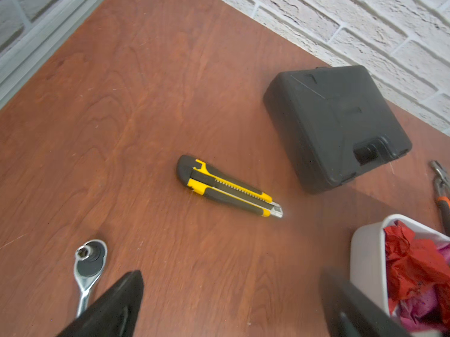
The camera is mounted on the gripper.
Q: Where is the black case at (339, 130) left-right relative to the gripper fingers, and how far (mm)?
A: 170 mm right, roughly.
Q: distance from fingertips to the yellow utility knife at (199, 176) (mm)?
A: The gap is 182 mm.
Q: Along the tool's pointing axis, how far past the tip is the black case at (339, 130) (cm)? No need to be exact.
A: Looks like 24 cm.
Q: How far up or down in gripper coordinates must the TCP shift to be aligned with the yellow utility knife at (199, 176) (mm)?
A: Move the gripper 50 mm down.
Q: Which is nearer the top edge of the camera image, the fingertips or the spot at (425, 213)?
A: The spot at (425, 213) is closer to the top edge than the fingertips.
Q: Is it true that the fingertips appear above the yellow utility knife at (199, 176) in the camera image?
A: No.
